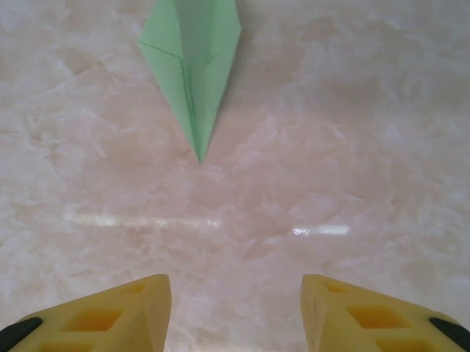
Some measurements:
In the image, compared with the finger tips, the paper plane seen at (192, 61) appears higher.
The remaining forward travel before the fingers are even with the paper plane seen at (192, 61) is 23 cm.
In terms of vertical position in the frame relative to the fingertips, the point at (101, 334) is further down.
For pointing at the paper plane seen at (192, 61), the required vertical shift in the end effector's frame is up.
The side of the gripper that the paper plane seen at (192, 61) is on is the left.
